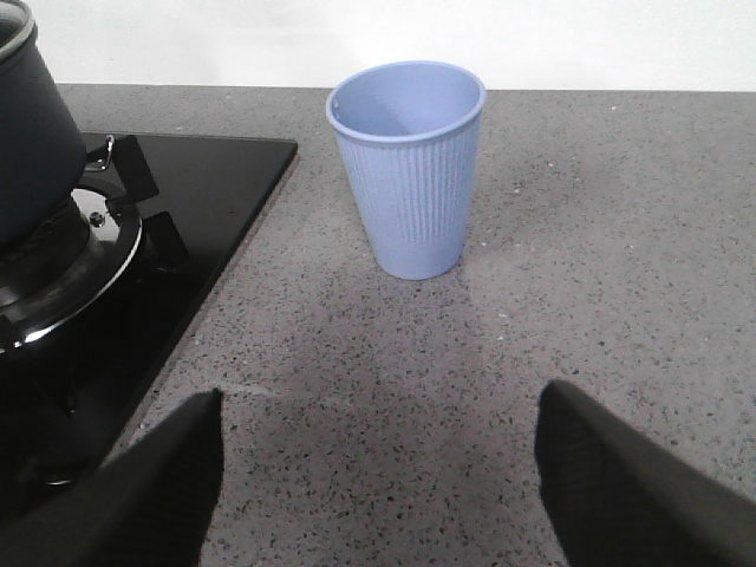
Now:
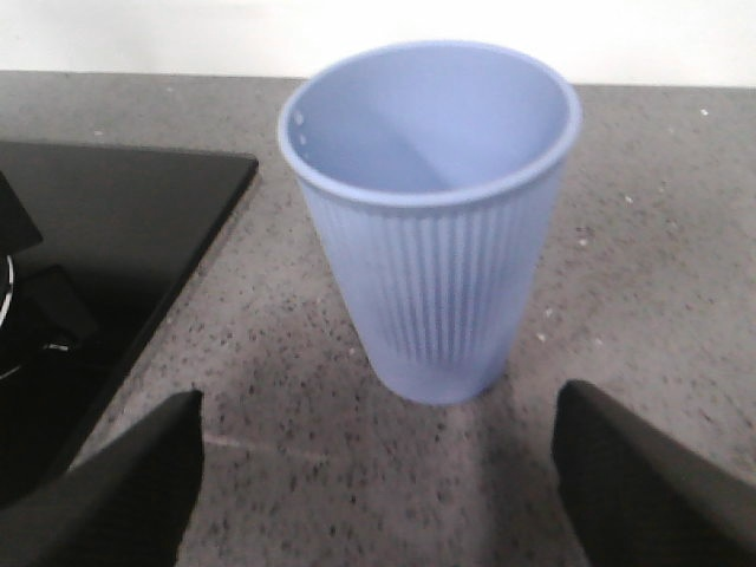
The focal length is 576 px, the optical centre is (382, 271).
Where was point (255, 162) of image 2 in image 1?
[295, 145]
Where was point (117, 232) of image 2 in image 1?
[205, 190]
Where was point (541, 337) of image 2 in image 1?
[483, 244]
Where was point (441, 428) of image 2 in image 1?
[418, 291]
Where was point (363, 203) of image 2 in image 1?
[371, 141]
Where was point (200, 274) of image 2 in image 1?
[263, 215]
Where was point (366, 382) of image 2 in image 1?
[373, 270]
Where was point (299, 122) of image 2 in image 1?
[336, 106]
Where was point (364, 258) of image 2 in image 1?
[372, 174]
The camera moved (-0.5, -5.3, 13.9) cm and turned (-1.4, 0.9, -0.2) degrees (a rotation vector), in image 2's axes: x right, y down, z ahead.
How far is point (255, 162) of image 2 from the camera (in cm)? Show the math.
Same point in image 1: (295, 145)
Lens distortion: small
Corrected for the turn = (295, 145) rotated by (1.4, -0.9, 0.2) degrees = (286, 130)
Disparity in y = 130 − 162 = -32 px
Pixels from centre = 130 − 271 = -141 px
Depth = (focal length × move down − pixels from centre × move ahead) ÷ disparity = (576 × (-5.3) − (-141) × 13.9) ÷ (-32) = (-3052.8 − (-1959.9)) ÷ (-32) = -1092.9 ÷ (-32) = 34.2 cm
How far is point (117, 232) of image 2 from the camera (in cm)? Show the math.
Same point in image 1: (205, 190)
Lens distortion: small
Corrected for the turn = (205, 190) rotated by (1.4, -0.9, 0.2) degrees = (195, 175)
Disparity in x = 195 − 117 = 78 px
Pixels from centre = 195 − 382 = -187 px
Depth = (focal length × move right − pixels from centre × move ahead) ÷ disparity = (576 × (-0.5) − (-187) × 13.9) ÷ 78 = (-288 − (-2599.3)) ÷ 78 = 2311.3 ÷ 78 = 29.6 cm
